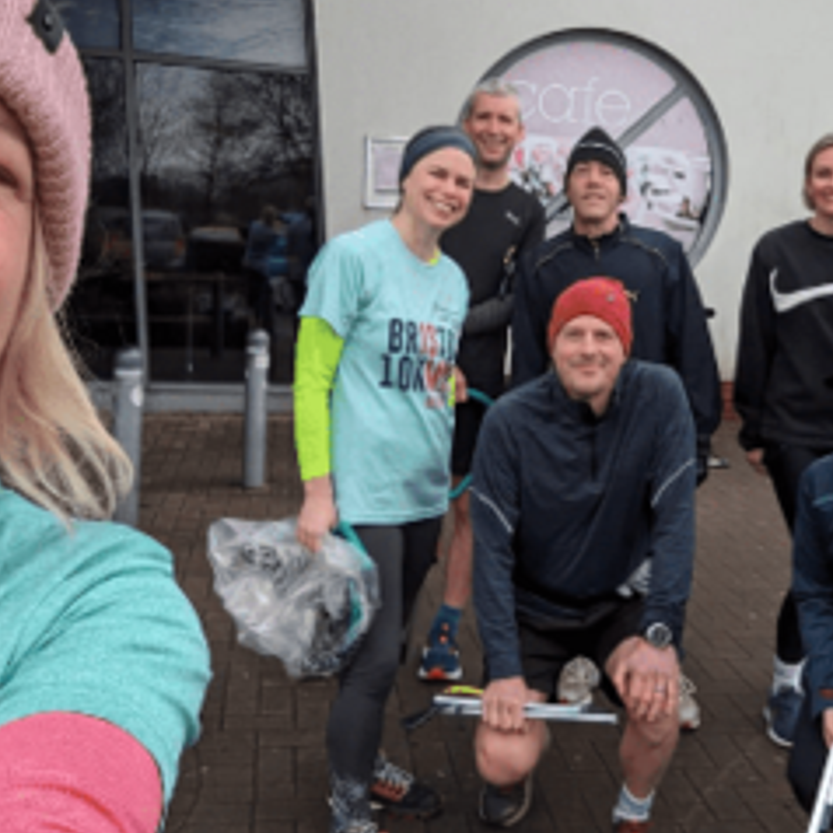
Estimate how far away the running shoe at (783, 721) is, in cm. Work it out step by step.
Edges: (789, 686), (775, 745)
Actual span across the line of sight: about 22.2 cm
Span in pixels = sqrt((789 - 775)^2 + (745 - 686)^2) = 61 px
Focal length: about 1220 px
Distance = focal length * actual span / span in pixels = 1220 * 22.2 / 61 = 444.0 cm
